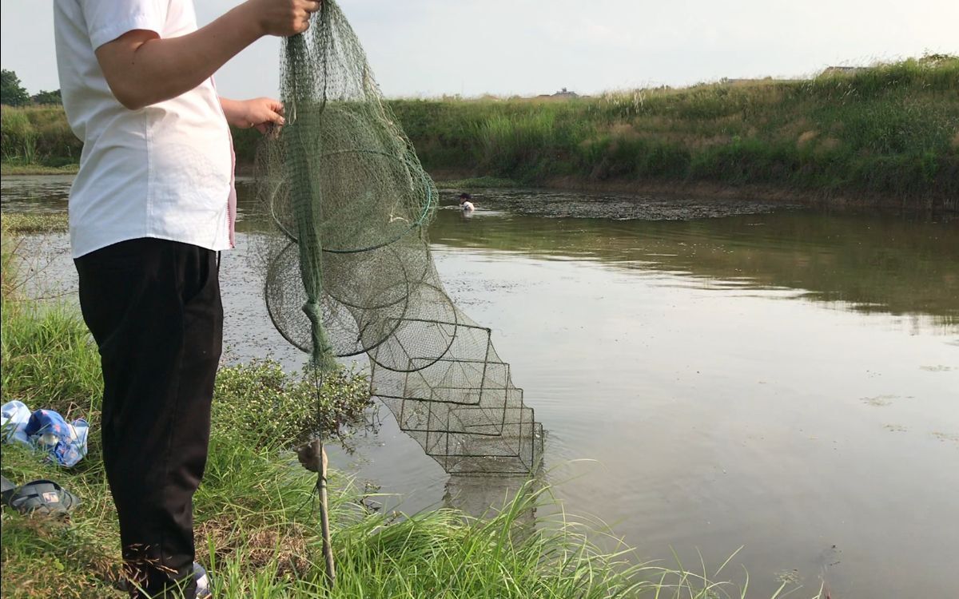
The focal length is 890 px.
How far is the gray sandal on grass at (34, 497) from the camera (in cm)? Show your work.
Endpoints: (2, 494), (79, 500)
Real size ~ 20.6 cm
Size in the image = sqrt((79 - 2)**2 + (500 - 494)**2) = 77 px
Depth = focal length * real size / size in the image = 890 * 20.6 / 77 = 238.1 cm
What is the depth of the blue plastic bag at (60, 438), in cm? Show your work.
Endpoints: (23, 428), (87, 447)
Real size ~ 23.3 cm
Size in the image = sqrt((87 - 23)**2 + (447 - 428)**2) = 67 px
Depth = focal length * real size / size in the image = 890 * 23.3 / 67 = 309.5 cm
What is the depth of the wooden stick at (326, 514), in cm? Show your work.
Endpoints: (319, 438), (330, 586)
Real size ~ 37.9 cm
Size in the image = sqrt((330 - 319)**2 + (586 - 438)**2) = 148 px
Depth = focal length * real size / size in the image = 890 * 37.9 / 148 = 227.9 cm
